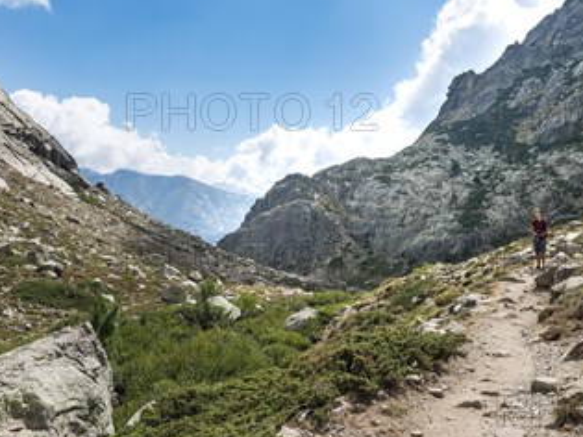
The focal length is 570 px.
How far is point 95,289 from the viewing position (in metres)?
35.0

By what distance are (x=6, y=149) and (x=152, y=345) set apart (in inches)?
2343

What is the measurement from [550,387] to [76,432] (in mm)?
11563

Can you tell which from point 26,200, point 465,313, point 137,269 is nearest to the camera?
point 465,313

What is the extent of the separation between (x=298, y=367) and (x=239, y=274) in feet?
180

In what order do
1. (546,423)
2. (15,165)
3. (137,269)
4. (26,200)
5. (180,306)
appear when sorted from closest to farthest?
1. (546,423)
2. (180,306)
3. (137,269)
4. (26,200)
5. (15,165)

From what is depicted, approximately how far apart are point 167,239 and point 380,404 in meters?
60.5

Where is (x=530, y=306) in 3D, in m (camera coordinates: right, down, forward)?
(8.93, 3.23, 21.35)

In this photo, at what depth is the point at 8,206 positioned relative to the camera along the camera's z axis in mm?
52421

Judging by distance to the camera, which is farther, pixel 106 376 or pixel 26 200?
pixel 26 200

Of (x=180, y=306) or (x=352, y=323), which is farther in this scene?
(x=180, y=306)

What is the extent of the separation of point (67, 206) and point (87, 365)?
171 feet

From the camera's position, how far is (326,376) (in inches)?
526

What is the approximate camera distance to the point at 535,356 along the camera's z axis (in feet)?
51.8

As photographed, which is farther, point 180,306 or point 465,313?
point 180,306

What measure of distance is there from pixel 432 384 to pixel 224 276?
52.3 metres

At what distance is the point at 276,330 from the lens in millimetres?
27305

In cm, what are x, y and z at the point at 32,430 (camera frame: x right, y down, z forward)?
(-609, 494, 1412)

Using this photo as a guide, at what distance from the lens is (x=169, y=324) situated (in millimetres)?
27197

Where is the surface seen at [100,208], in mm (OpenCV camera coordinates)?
(-24421, -1488, 73818)

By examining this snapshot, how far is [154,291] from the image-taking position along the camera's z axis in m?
40.4

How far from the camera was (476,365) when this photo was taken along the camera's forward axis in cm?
1540

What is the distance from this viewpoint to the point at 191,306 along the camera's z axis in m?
30.5
